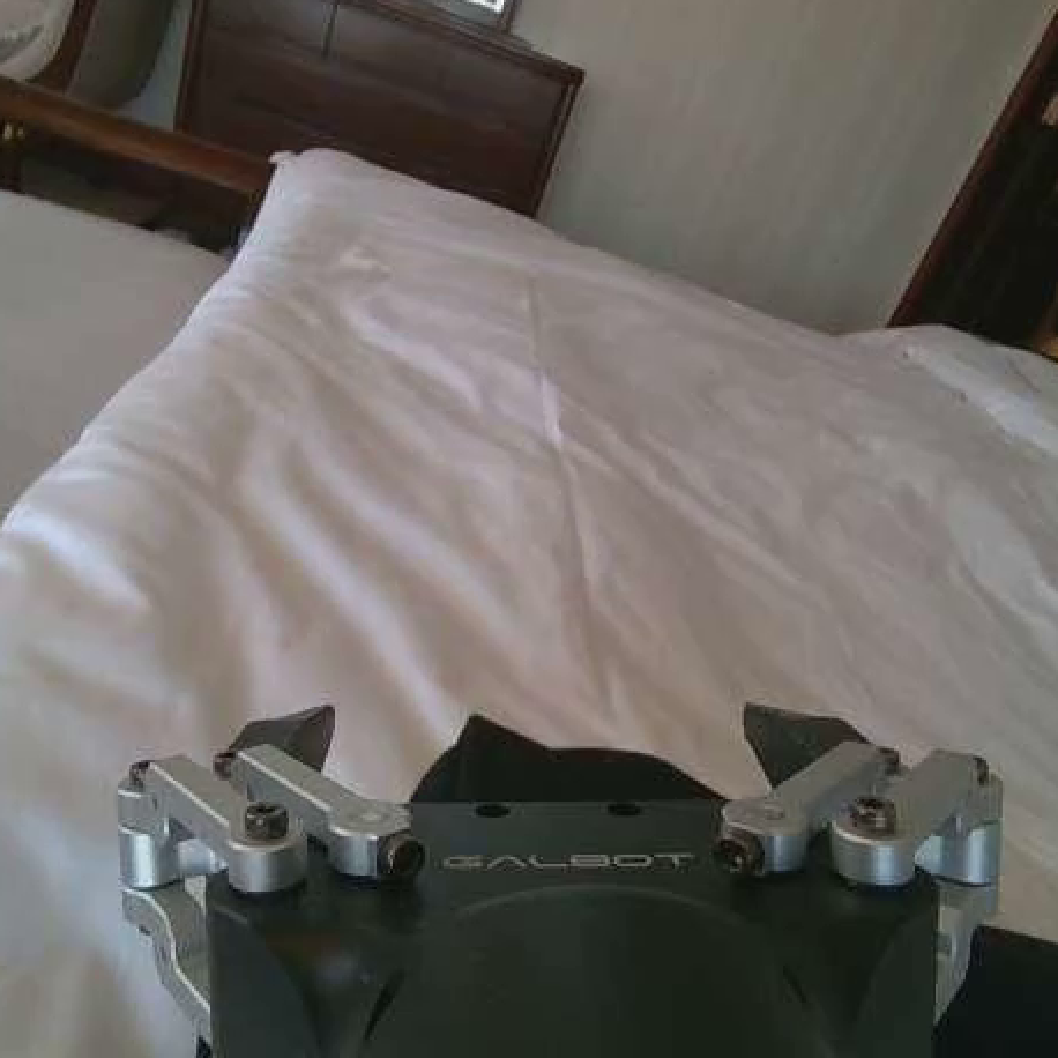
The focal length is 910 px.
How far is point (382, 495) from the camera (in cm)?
53.3
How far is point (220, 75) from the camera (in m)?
2.69
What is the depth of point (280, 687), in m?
0.36
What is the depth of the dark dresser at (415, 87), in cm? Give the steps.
True size ≈ 114.6 cm
Opposite edges: (189, 36), (568, 122)
Apparent size = sqrt((568 - 189)^2 + (122 - 36)^2) = 389 px
Depth = focal length * true size / apparent size = 910 * 114.6 / 389 = 268.1 cm
